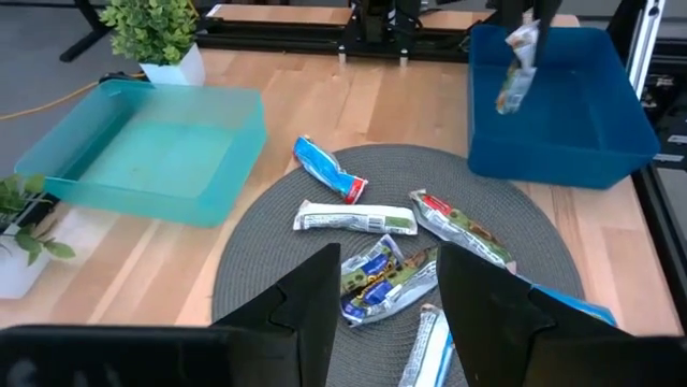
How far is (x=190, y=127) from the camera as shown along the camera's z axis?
0.529m

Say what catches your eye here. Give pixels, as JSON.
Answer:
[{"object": "mat", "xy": [269, 281]}]

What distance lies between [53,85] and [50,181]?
246.8cm

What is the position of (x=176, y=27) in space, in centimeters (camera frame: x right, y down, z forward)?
(-24.7, -24.6, 50.0)

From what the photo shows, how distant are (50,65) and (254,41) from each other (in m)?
2.593

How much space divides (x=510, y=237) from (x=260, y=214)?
0.287m

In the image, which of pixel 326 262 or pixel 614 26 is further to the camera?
pixel 614 26

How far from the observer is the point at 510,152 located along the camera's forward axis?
0.385 m

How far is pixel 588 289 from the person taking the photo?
33.8 centimetres

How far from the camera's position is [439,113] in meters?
0.509

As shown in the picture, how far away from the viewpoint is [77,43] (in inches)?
97.55

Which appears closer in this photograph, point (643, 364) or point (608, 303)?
point (643, 364)

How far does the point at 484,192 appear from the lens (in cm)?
41.5

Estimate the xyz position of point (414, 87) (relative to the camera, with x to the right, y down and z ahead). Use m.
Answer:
(0.108, -0.173, 0.551)

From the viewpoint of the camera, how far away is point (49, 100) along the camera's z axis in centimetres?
209.7

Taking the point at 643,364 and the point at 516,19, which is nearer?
the point at 643,364

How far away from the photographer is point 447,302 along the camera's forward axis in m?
0.093

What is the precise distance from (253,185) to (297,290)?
0.398 meters
